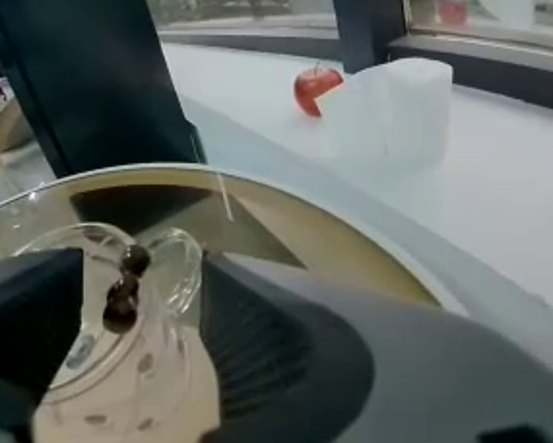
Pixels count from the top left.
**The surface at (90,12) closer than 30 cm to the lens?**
nope

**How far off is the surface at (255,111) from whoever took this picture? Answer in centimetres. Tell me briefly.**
54 cm from the camera.

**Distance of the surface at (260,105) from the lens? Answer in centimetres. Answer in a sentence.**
I'd say 56 cm.

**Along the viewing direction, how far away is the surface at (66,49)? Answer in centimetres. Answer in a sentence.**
The camera is 47 cm from the surface at (66,49).

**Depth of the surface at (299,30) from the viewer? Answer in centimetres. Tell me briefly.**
Somewhere near 72 cm.

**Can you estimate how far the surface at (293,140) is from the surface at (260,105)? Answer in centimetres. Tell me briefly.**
Close to 15 cm.

